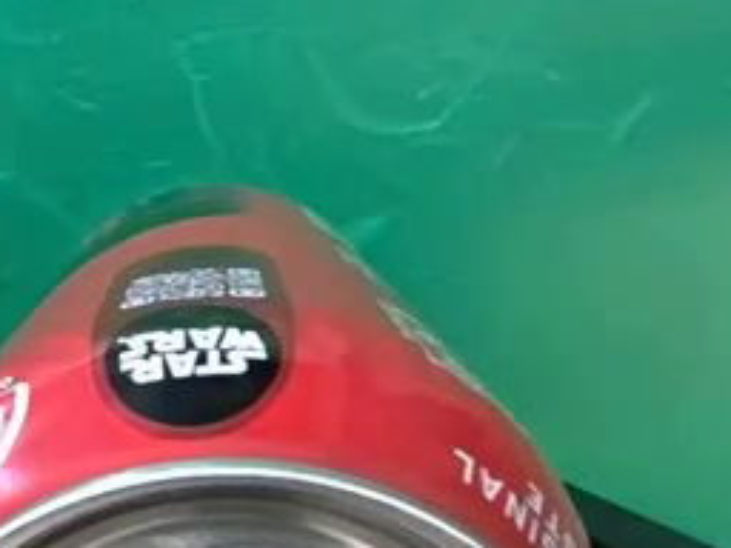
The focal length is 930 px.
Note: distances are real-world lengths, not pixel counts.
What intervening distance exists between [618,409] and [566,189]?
44 millimetres

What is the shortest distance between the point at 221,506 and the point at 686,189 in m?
0.144

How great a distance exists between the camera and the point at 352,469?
0.063 meters

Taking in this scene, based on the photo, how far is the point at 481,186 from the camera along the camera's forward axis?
18.1 centimetres

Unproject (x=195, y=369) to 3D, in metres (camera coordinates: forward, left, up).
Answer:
(0.066, 0.012, -0.007)

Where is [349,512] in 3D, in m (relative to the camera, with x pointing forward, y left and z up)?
(0.063, 0.001, -0.016)

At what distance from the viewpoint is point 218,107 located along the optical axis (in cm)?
17.0

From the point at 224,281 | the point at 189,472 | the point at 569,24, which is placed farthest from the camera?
the point at 569,24

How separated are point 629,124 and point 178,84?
81mm

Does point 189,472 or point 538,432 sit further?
point 538,432

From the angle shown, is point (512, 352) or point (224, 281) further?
point (512, 352)

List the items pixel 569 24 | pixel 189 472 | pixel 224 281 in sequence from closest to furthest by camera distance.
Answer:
pixel 189 472 < pixel 224 281 < pixel 569 24

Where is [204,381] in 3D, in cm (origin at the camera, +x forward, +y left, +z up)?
(6.6, 1.2, -0.8)

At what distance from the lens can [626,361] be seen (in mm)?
192

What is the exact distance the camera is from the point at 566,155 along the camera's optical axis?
18.2cm

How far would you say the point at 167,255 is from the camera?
9.5 cm

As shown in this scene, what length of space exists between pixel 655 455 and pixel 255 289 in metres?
0.136

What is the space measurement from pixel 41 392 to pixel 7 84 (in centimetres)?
11.1

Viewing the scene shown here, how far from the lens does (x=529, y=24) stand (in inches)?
6.95

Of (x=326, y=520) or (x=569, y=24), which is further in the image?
(x=569, y=24)

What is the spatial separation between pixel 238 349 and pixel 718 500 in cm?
15.8

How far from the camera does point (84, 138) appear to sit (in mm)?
166

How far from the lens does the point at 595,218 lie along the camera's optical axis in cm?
18.5
